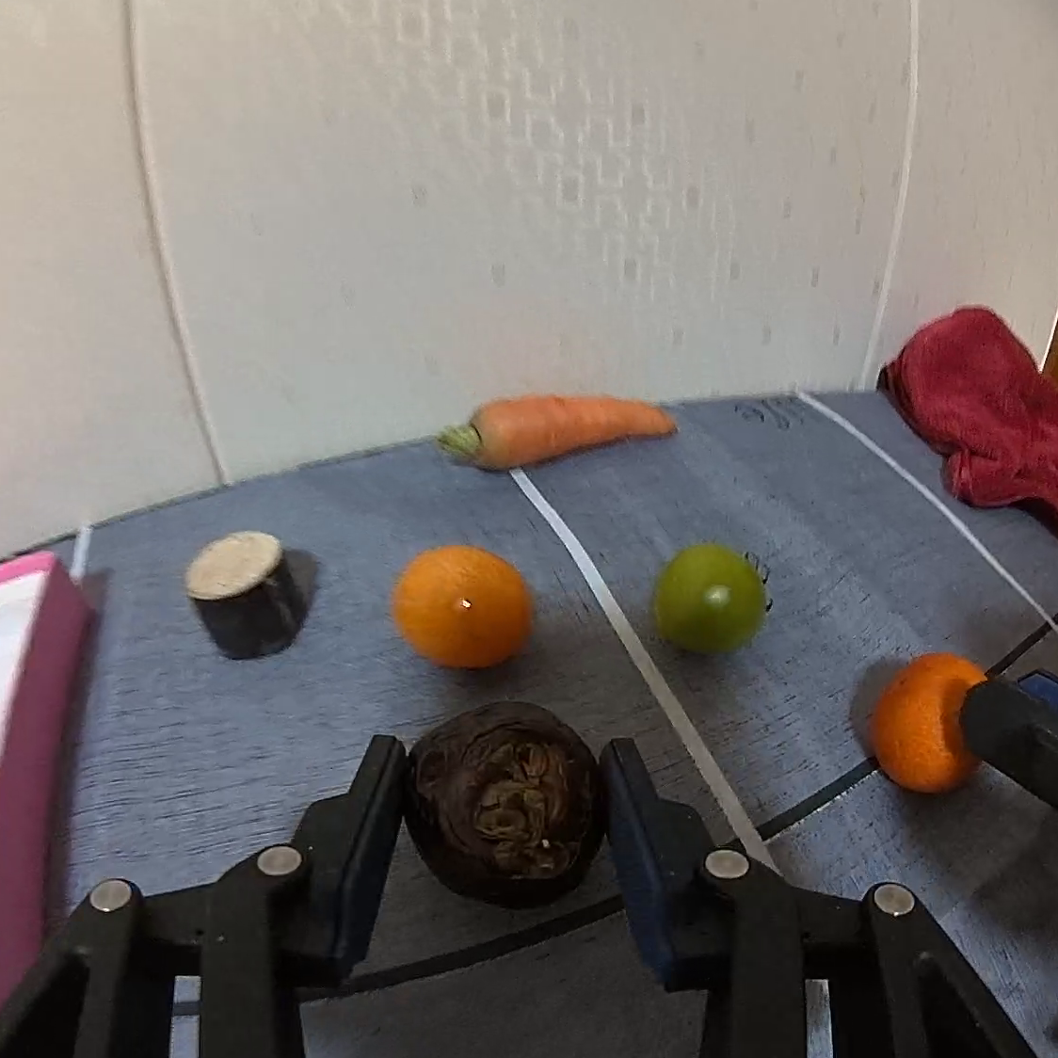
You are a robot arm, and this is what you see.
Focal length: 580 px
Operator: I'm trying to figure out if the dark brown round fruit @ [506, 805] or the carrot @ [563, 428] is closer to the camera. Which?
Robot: dark brown round fruit
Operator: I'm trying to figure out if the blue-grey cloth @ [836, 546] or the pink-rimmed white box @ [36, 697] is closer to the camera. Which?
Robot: pink-rimmed white box
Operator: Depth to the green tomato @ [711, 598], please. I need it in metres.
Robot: 0.152
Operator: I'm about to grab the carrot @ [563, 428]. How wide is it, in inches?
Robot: 1.0
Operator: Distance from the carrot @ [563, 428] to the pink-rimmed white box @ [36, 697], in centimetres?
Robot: 22.0
